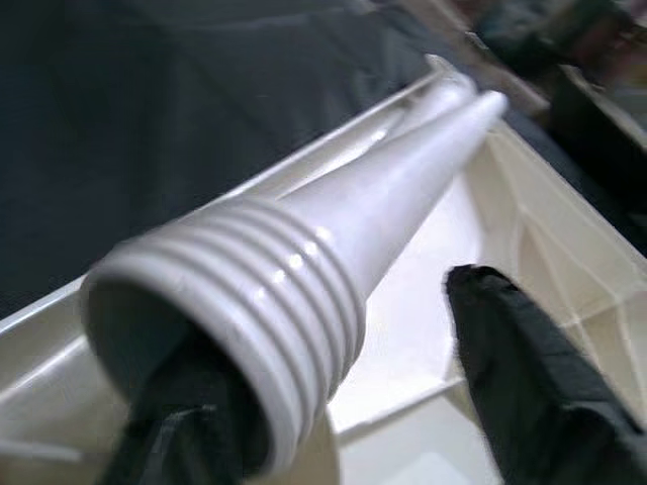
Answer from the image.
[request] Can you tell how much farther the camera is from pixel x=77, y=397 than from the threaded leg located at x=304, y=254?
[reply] about 3.0 centimeters
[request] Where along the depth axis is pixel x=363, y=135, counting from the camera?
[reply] about 26.6 centimeters
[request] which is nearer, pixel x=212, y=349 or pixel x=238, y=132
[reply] pixel x=212, y=349
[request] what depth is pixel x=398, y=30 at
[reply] about 51.4 centimeters
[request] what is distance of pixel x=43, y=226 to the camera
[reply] about 13.0 centimeters
